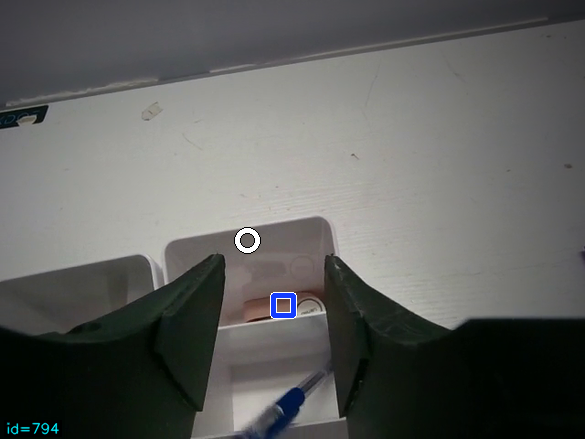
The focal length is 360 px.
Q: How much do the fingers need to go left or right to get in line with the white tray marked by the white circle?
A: In the left-right direction, the white tray marked by the white circle is displaced from the claw by 17 millimetres to the left.
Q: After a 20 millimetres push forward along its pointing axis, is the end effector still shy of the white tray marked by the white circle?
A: yep
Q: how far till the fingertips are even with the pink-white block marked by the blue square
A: In the gripper's forward direction, the gap from the tips to the pink-white block marked by the blue square measures 46 millimetres.
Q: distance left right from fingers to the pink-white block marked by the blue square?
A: Taken left-right from the claw, the pink-white block marked by the blue square is located 4 millimetres to the right.
